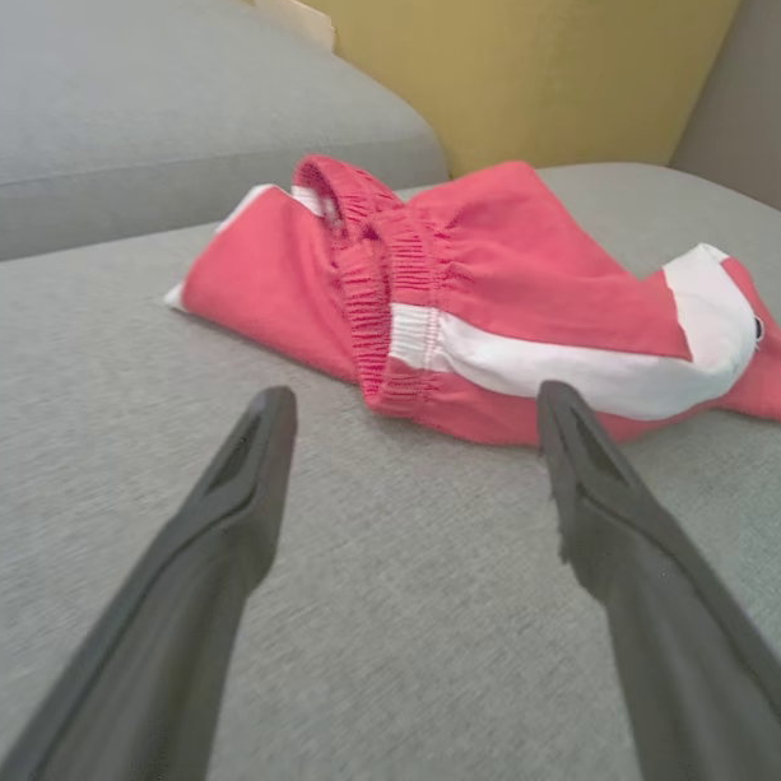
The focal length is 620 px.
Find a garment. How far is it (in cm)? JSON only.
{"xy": [449, 298], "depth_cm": 21.6}
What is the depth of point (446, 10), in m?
0.675
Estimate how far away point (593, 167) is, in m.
0.576
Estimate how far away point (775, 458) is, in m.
0.258
